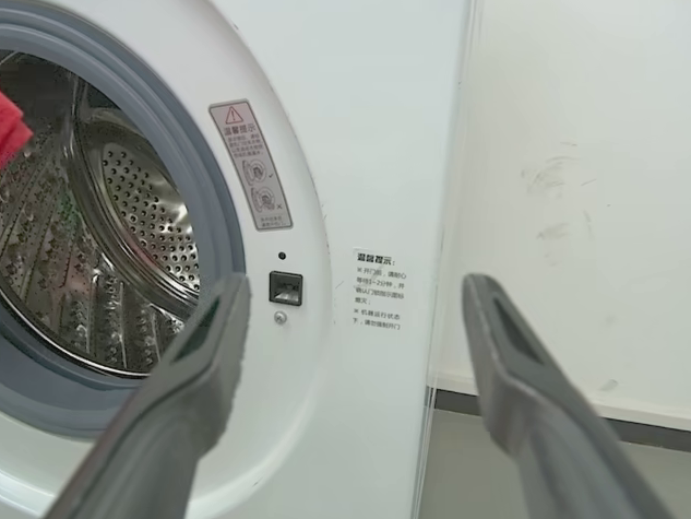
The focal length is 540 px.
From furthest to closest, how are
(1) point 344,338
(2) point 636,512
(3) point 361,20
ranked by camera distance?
(1) point 344,338 > (3) point 361,20 > (2) point 636,512

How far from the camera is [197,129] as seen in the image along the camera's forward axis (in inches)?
13.25

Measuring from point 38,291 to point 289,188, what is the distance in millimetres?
378

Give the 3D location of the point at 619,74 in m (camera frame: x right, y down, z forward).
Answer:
(0.405, -0.273, 0.786)

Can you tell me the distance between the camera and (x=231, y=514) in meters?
0.414

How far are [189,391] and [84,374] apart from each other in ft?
1.668

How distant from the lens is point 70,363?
53.8 centimetres

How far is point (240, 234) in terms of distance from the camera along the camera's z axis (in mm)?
355

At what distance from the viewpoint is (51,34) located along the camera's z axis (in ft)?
1.106

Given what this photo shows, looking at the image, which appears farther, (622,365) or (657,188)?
(622,365)

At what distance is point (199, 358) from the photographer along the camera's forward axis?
88 mm

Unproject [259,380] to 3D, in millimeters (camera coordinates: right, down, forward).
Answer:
(-62, 88, 389)

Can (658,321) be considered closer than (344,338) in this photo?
No

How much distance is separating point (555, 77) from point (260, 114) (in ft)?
2.092

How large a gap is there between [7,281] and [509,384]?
1.974 ft

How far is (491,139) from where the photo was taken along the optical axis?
859 millimetres

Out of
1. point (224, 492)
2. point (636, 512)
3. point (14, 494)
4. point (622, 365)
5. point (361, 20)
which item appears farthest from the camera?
point (622, 365)

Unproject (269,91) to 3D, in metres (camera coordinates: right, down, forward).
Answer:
(-0.044, -0.096, 0.307)

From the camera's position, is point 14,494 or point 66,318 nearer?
point 14,494

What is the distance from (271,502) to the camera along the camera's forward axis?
400 mm

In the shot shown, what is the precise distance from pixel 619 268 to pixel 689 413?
0.295m

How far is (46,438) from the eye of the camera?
0.472 metres

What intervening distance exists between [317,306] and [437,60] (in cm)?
16.8
